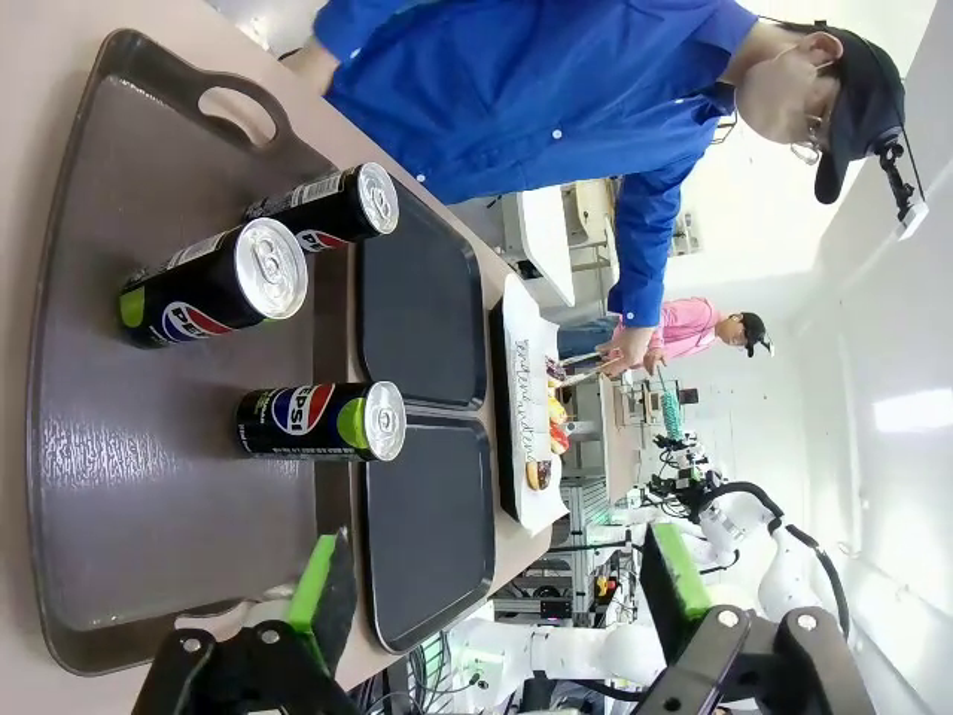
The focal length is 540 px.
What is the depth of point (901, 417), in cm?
272.9
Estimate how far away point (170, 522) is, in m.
0.295
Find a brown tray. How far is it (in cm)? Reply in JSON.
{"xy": [157, 525], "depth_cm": 28.4}
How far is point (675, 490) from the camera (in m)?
1.112
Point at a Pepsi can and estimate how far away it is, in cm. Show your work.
Position in the image: (332, 420)
Endpoints: (320, 385), (320, 459)
Apparent size = 459 - 385 = 74 px
Actual size ≈ 4.7 cm
Distance from the camera = focal length · actual size / apparent size = 540 · 4.7 / 74 = 34.3 cm
